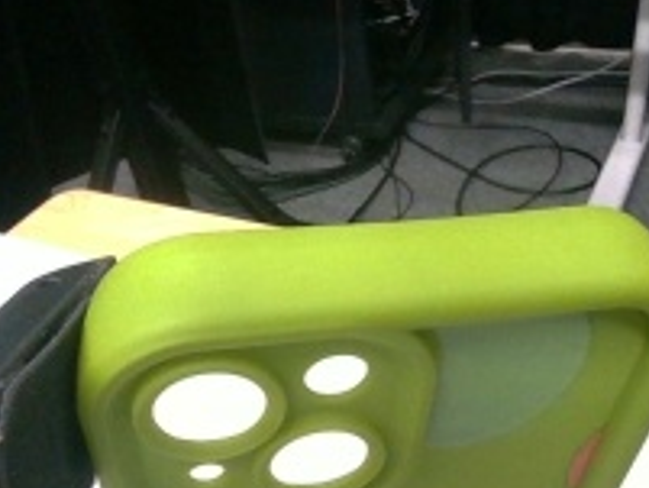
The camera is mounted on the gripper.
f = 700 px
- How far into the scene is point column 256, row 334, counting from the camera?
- Looks like 7.0 cm.
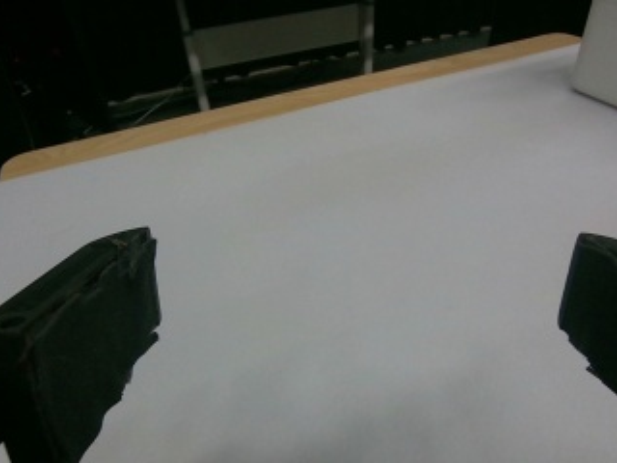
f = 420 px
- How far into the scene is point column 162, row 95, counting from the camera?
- Looks like 206.3 cm.
